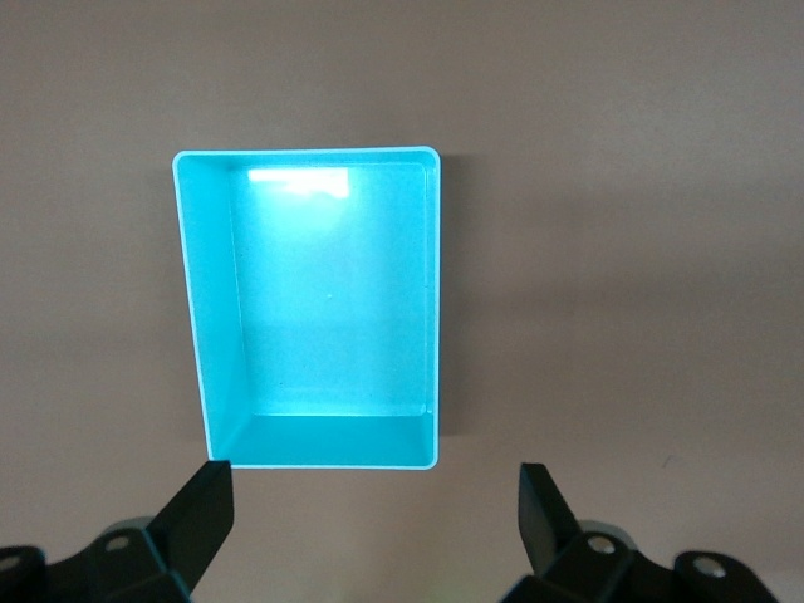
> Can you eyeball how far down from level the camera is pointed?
76 degrees.
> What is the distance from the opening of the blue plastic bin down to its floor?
9.9 cm.
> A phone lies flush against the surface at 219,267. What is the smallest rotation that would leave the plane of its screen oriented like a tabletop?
86 degrees.
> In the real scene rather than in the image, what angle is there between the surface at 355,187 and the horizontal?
1 degree.
